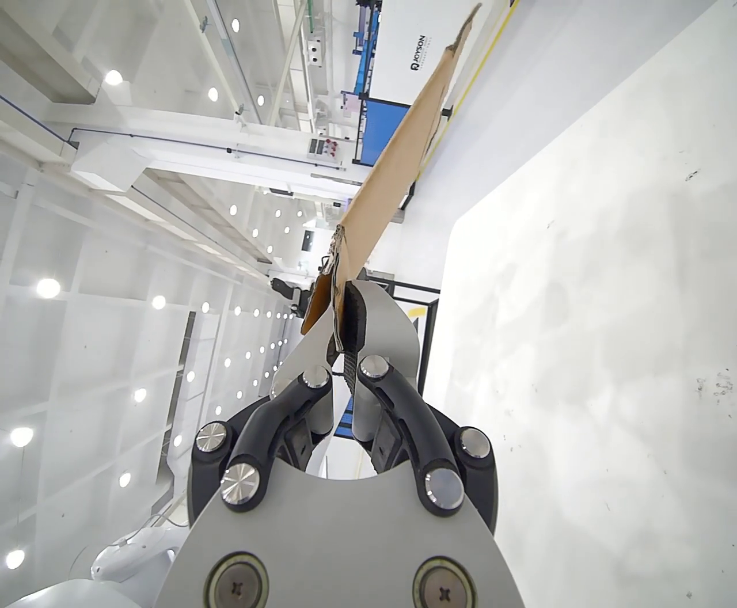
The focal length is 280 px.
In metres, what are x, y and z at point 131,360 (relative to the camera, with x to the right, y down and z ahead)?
(-2.823, 0.795, 3.347)

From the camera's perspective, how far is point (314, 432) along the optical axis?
0.088m

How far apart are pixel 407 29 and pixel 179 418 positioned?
18.197ft

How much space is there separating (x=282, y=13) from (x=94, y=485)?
20.740ft

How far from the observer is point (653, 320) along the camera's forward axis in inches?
8.37

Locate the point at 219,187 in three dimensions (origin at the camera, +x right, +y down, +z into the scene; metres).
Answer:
(-2.090, -1.628, 4.072)

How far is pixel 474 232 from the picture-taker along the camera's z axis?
0.631m

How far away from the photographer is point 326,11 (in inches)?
129.70

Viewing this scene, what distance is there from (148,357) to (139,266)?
121.8cm

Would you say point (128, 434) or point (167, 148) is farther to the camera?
point (128, 434)

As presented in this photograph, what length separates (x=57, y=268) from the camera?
241.2 centimetres

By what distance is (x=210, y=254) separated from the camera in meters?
4.498

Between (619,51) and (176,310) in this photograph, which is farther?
(176,310)

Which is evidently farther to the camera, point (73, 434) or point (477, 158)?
point (73, 434)

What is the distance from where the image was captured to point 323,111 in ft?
15.481

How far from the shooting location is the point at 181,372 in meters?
4.288

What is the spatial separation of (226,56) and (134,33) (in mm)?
1175
